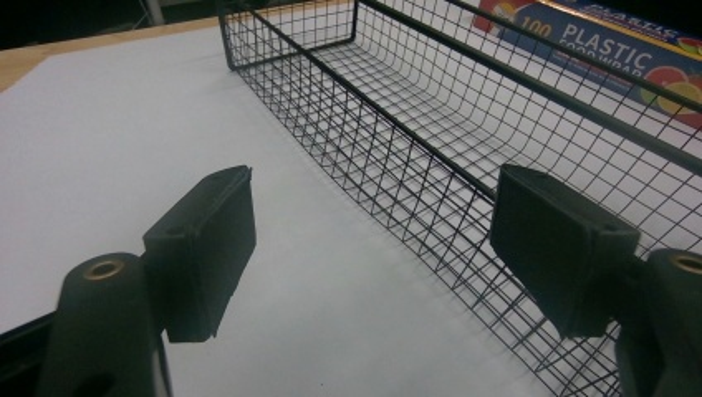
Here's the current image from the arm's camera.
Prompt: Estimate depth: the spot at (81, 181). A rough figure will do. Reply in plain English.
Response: Looking through the camera, the spot at (81, 181) is about 23 centimetres away.

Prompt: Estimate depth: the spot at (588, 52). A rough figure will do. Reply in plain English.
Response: Looking through the camera, the spot at (588, 52) is about 38 centimetres away.

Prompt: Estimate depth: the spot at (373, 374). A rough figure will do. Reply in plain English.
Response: Looking through the camera, the spot at (373, 374) is about 16 centimetres away.

